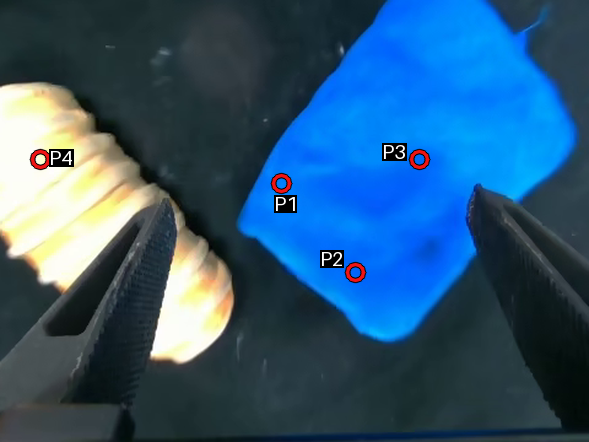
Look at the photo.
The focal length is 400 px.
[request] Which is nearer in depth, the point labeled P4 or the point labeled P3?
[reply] the point labeled P4
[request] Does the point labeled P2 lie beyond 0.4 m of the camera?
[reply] no
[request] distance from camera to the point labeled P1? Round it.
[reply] about 0.18 m
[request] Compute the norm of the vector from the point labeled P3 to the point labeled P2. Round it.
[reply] about 0.06 m
